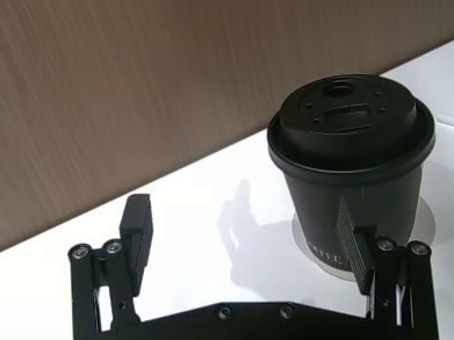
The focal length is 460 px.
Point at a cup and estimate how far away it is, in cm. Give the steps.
Pixel: (350, 136)
Endpoints: (290, 192), (433, 133)
Span in pixels = √((433 − 290)² + (192 − 133)²) = 155 px
Actual span ≈ 7.5 cm
Distance = focal length × actual span ÷ span in pixels = 460 × 7.5 ÷ 155 = 22.3 cm
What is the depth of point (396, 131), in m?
0.21
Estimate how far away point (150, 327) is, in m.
0.12
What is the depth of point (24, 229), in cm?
36.8
